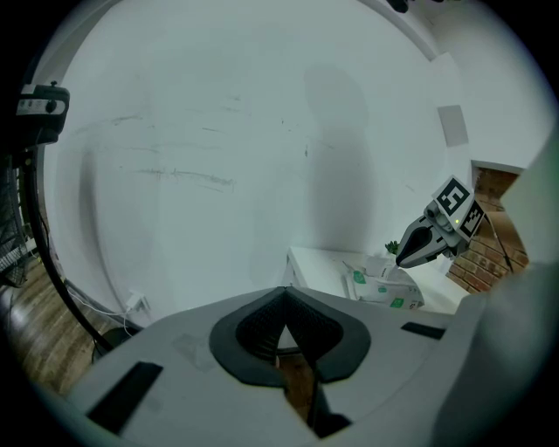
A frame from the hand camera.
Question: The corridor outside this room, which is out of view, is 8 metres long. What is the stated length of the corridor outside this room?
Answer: 8 metres

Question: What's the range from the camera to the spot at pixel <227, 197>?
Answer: around 29.7 centimetres

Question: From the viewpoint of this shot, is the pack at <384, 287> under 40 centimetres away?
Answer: yes

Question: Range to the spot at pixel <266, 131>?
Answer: around 26.8 centimetres

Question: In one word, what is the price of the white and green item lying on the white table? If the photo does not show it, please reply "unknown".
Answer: Unknown

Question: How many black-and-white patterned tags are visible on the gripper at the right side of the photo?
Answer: Two tags

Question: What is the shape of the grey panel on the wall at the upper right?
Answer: Roughly rectangular

